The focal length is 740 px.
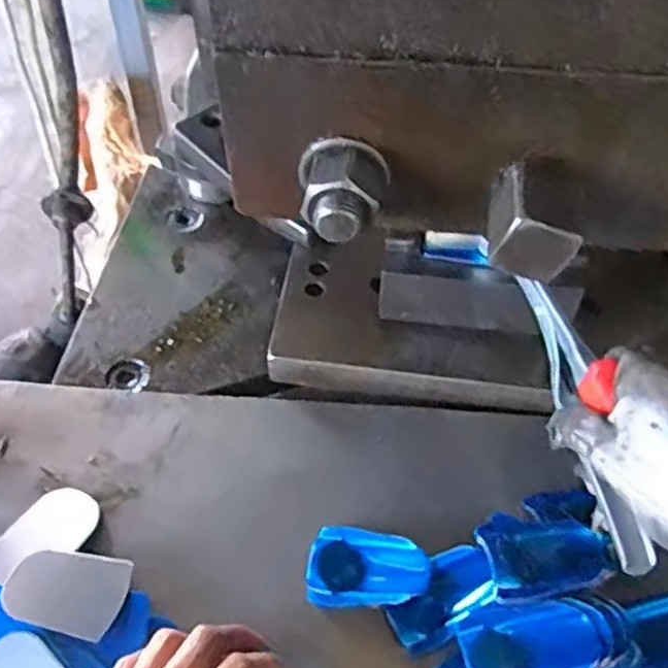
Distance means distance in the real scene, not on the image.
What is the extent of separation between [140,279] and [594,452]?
0.362 meters

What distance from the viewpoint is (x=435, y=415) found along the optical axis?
47.4 centimetres

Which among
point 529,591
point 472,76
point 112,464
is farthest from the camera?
point 112,464

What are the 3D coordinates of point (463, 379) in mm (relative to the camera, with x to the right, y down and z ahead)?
(81, 30, 470)

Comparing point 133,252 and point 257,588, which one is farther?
point 133,252

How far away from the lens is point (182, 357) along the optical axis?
513 millimetres

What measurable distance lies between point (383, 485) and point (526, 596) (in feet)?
0.349

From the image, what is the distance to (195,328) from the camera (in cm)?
53.0

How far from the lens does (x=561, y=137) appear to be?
28.1 cm

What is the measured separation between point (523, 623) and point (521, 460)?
0.369 feet

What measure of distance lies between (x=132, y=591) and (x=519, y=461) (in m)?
0.240

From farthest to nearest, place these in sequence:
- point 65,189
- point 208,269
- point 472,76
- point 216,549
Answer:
point 65,189
point 208,269
point 216,549
point 472,76

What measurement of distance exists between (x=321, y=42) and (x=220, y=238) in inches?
13.34

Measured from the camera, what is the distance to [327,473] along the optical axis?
0.447m

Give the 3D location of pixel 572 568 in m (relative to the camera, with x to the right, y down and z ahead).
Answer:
(0.123, 0.122, 0.382)

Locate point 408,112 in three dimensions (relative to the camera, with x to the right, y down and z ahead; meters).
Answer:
(0.027, -0.082, 0.280)

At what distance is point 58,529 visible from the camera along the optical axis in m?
0.419

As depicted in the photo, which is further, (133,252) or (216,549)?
(133,252)

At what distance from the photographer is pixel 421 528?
0.428 m

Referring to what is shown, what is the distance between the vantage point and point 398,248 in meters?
0.460

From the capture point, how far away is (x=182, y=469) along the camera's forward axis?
0.452 metres

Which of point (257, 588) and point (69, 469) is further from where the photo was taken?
point (69, 469)

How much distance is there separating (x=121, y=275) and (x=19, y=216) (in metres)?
1.472
